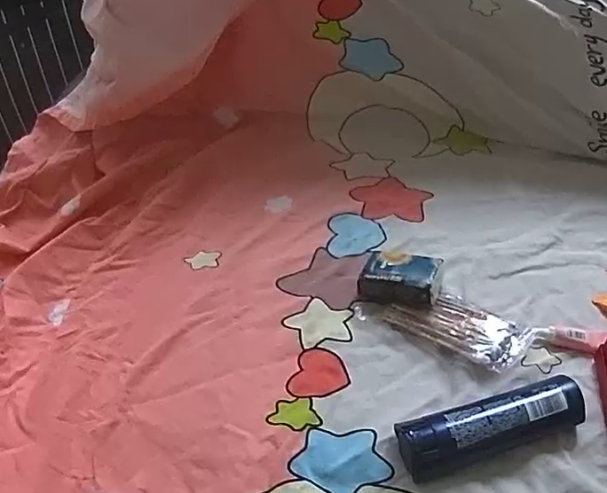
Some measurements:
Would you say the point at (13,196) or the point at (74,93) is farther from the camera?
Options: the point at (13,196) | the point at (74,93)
the point at (74,93)
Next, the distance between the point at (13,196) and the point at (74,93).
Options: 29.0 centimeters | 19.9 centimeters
19.9 centimeters
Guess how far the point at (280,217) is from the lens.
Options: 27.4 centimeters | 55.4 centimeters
55.4 centimeters
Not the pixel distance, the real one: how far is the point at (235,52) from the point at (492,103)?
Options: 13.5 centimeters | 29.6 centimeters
29.6 centimeters
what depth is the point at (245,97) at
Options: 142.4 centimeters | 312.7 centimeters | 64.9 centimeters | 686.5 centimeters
64.9 centimeters
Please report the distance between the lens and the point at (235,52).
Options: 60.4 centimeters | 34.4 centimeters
60.4 centimeters
